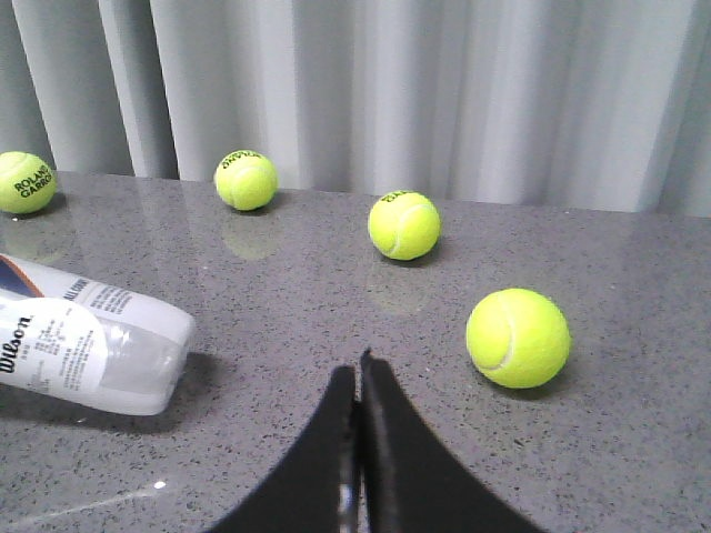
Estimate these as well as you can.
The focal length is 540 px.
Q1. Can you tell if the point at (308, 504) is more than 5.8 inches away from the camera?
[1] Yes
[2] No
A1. 2

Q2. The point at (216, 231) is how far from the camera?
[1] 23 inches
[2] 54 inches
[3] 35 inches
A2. 1

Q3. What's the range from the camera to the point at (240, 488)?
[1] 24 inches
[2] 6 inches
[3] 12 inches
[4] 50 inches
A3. 3

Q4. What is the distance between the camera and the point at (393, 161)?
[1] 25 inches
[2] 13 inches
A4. 1

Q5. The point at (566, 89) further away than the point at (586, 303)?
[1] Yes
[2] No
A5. 1

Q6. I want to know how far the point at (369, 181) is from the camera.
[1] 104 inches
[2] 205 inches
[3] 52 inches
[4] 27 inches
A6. 4

